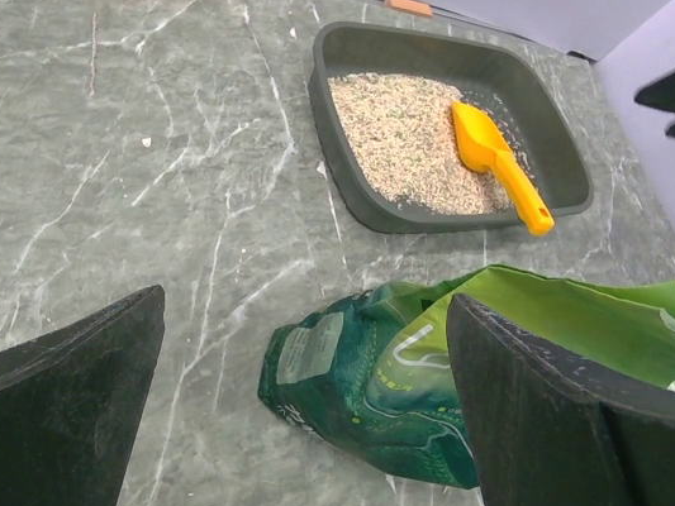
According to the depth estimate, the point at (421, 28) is 0.721 meters from the camera.
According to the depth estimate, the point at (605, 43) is 0.900 meters from the camera.
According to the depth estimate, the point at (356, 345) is 0.326 meters from the camera.
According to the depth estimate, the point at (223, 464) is 0.366 meters from the camera.
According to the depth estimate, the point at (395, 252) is 0.520 meters from the camera.
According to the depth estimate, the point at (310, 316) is 0.392 meters from the camera.
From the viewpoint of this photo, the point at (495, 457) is 0.108 meters away.
